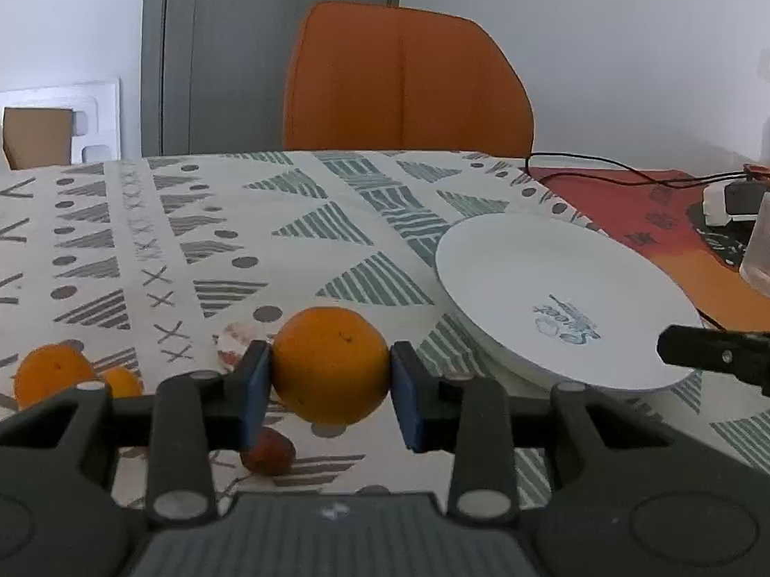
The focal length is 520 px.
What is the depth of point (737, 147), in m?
0.707
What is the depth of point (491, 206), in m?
0.505
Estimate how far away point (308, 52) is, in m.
0.747
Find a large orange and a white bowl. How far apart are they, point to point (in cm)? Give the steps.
Large orange: at (329, 355), depth ≈ 13.0 cm
White bowl: at (556, 298), depth ≈ 36.9 cm
Offset in the image plane ≈ 17.2 cm
Depth offset = 36.9 − 13.0 = 23.9 cm
Straight-line distance = √(offset in the image plane² + depth offset²) = √(17.2² + 23.9²) = 29.4 cm
